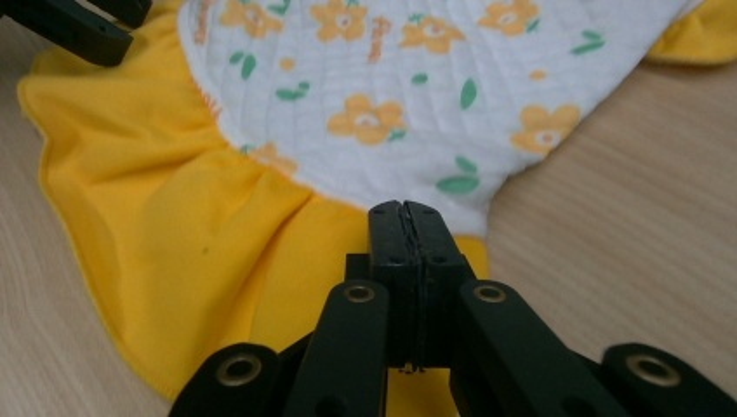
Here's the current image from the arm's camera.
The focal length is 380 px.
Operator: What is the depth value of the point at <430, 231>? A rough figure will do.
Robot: It's about 4 inches away.
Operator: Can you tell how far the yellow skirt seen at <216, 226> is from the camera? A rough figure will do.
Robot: That's 5 inches.
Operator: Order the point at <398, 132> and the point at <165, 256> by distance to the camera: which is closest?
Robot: The nearer one is the point at <165, 256>.
